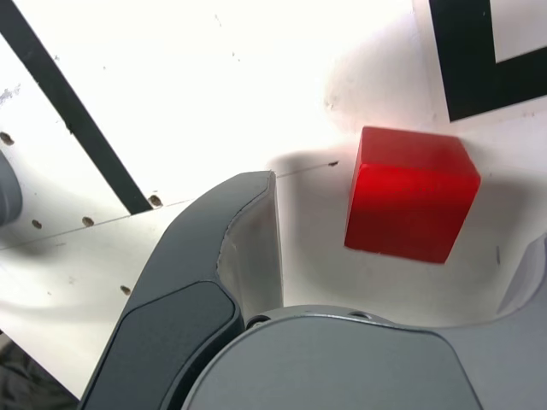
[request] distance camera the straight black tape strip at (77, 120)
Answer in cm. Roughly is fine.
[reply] Approximately 19 cm
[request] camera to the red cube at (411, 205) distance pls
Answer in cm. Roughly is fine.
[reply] Approximately 12 cm
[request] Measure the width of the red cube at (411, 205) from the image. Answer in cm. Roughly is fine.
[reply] Approximately 4 cm
